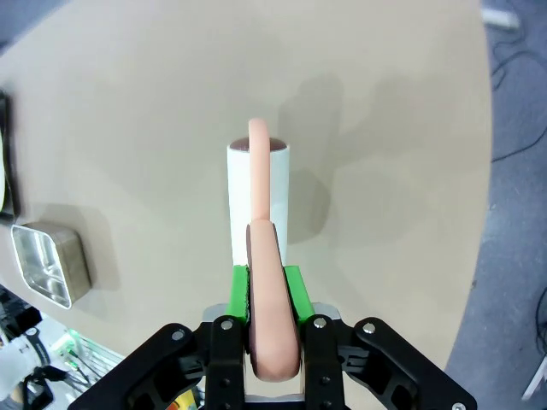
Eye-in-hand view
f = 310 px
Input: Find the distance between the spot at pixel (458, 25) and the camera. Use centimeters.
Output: I'd say 20.2 cm.
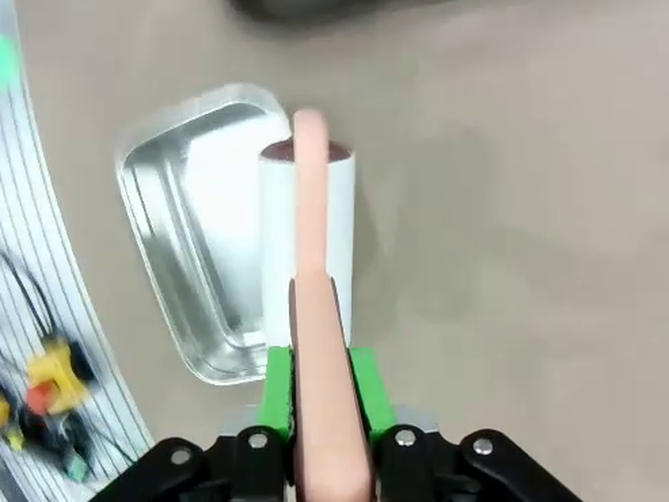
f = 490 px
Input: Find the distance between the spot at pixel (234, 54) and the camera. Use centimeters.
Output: I'd say 34.3 cm.
